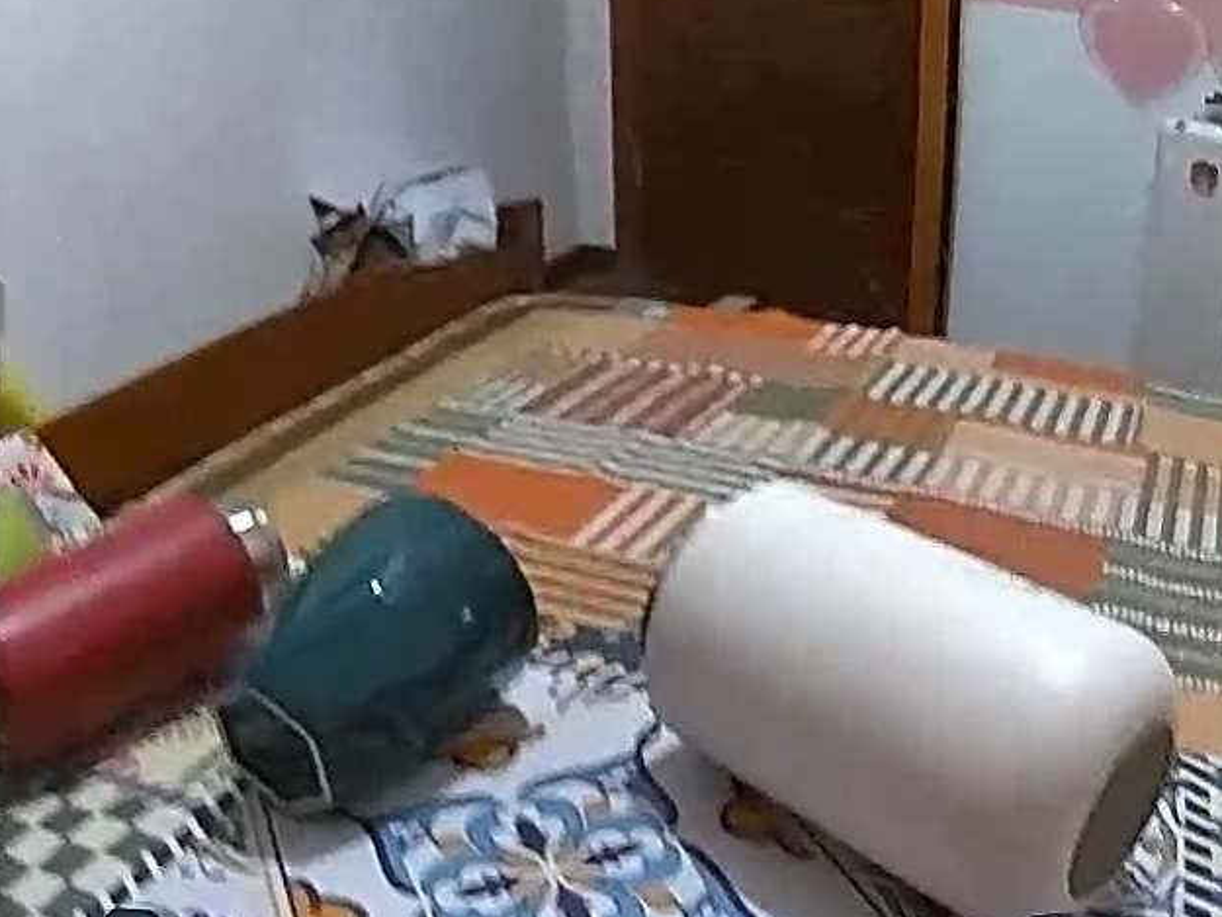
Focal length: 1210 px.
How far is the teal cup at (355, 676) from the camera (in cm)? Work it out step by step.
Real size ~ 10.2 cm
Opposite edges: (251, 775), (499, 540)
Size in pixels = sqrt((499 - 251)**2 + (775 - 540)**2) = 342 px
Distance = focal length * real size / size in pixels = 1210 * 10.2 / 342 = 36.1 cm
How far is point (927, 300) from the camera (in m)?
2.150
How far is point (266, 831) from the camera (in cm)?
34.3
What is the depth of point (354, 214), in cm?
202.0
